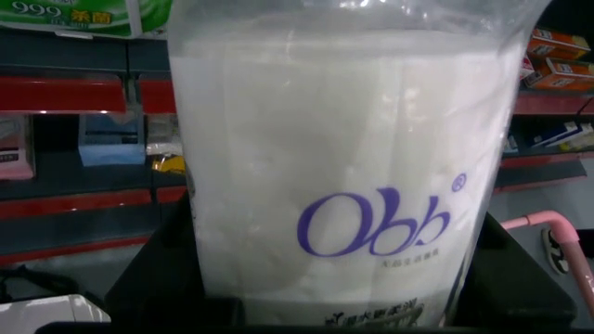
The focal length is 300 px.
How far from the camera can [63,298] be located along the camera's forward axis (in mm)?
781

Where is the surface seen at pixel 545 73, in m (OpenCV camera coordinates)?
(0.450, -0.169, 0.538)

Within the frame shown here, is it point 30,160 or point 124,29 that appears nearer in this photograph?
point 124,29

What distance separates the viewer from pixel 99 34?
0.956 feet

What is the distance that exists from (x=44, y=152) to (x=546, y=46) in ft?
3.298

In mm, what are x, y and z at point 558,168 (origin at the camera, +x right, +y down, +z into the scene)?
(1496, 1, 1703)

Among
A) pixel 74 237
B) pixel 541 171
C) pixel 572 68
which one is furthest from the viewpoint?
pixel 541 171

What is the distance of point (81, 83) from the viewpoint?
293mm

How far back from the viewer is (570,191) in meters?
1.858

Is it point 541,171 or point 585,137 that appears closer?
point 585,137

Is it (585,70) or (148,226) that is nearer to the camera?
(585,70)

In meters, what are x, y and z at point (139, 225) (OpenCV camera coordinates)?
(-0.498, 0.188, 0.988)

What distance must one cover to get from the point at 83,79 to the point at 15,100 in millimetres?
62

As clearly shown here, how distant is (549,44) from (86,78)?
0.763 meters

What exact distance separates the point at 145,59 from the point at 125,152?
0.393m

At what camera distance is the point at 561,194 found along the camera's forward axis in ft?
5.977

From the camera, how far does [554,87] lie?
57.5cm

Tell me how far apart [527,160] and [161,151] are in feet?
4.183

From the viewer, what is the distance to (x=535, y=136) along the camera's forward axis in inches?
43.86

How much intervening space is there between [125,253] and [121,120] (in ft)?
1.932

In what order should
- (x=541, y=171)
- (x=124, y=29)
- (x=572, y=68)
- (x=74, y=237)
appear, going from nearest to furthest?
(x=124, y=29), (x=572, y=68), (x=74, y=237), (x=541, y=171)

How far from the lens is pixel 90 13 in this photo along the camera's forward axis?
10.37 inches

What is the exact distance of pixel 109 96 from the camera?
0.311 metres
